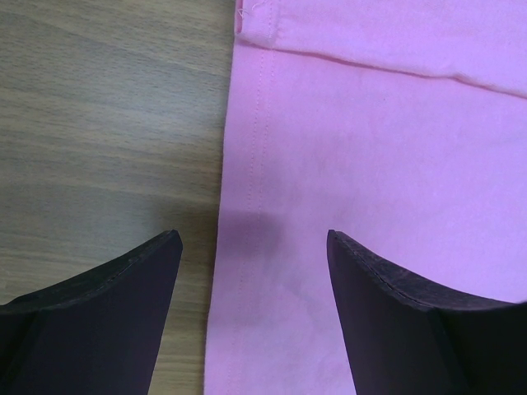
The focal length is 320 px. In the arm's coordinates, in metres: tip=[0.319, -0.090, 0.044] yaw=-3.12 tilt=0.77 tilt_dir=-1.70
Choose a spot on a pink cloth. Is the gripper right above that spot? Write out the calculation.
Pink cloth: at (375, 127)
Going straight down, the gripper lands at: (246, 223)
Gap right in the picture ~ 0.073 m
Gap up in the picture ~ 0.052 m
Picture right, in the arm's axes = (cos(yaw), sin(yaw)) = (cos(-3.12), sin(-3.12)) = (-1.000, -0.022)
Picture up, in the arm's axes = (-sin(yaw), cos(yaw)) = (0.022, -1.000)
Move = gap right * picture right + gap up * picture up = 0.073 * (-1.000, -0.022) + 0.052 * (0.022, -1.000) = (-0.072, -0.054) m
Goal = tip + move = (0.319, -0.090) + (-0.072, -0.054) = (0.247, -0.144) m
Distance to move = sqrt((-0.072)**2 + (-0.054)**2) = 0.090 m
Lined up (within 0.02 m)? 0.090 >= 0.02, so no
